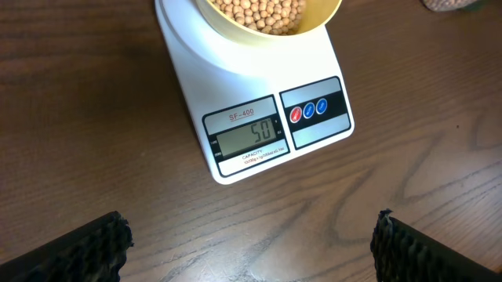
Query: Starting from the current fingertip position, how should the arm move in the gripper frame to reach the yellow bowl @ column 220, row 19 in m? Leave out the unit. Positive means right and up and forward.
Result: -0.020, +0.070, +0.112
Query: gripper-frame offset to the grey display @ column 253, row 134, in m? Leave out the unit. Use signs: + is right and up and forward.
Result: +0.001, -0.020, +0.131
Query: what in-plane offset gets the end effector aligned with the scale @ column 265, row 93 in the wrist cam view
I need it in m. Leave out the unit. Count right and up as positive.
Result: +0.011, +0.011
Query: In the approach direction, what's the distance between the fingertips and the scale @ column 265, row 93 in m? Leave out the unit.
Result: 0.150
